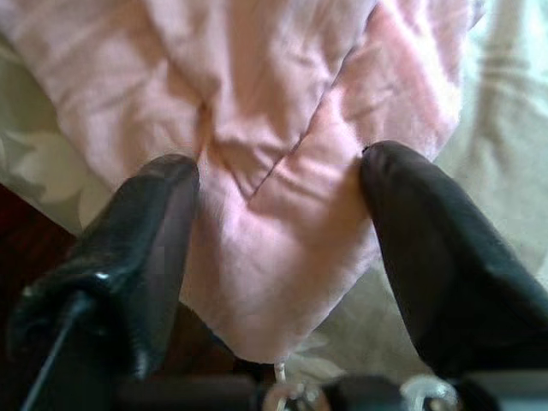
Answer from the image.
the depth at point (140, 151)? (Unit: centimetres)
That's 10.7 cm.

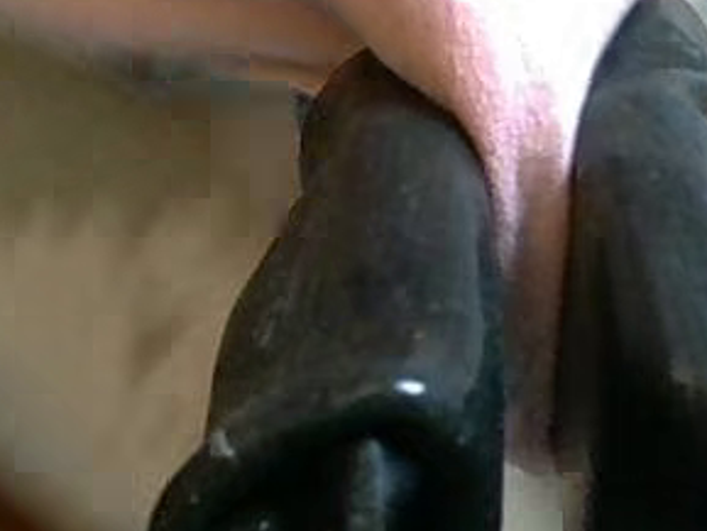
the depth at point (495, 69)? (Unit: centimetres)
That's 6.5 cm.

